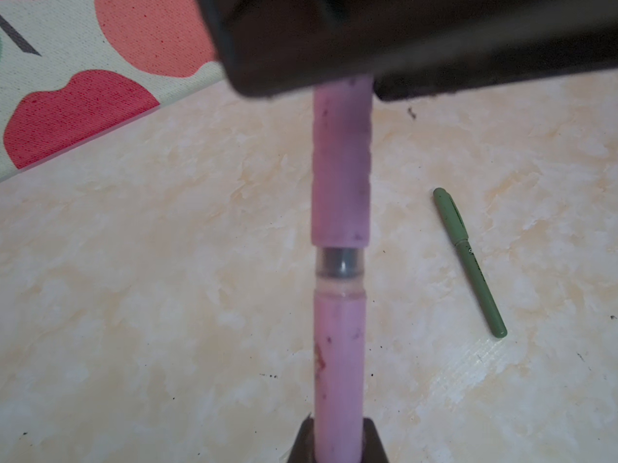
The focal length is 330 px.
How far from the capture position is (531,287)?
0.859 feet

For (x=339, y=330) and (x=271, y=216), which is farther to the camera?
(x=271, y=216)

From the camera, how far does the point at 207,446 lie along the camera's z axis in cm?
23.8

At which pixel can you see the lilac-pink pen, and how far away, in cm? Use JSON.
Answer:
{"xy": [338, 365], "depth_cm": 6.8}

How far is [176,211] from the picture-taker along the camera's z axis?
35.6 centimetres

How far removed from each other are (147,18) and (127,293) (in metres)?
0.314

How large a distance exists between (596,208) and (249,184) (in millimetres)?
346

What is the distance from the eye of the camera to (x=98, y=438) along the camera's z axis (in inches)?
9.91

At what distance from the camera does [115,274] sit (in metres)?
0.326

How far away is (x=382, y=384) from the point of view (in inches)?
9.50

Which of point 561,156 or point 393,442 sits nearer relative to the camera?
point 393,442

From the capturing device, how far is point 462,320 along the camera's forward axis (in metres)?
0.257

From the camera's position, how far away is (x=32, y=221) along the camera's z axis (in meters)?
0.375

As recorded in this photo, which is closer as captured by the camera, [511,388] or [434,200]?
[511,388]

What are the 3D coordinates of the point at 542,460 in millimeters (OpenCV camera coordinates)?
(157, 144, 202)

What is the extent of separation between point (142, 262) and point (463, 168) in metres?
0.336

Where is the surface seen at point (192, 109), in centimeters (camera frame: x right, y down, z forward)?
(-14.7, -14.5, 44.1)

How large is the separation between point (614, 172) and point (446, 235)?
19.0cm

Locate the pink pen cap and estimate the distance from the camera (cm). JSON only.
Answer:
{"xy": [341, 163], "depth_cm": 6.5}
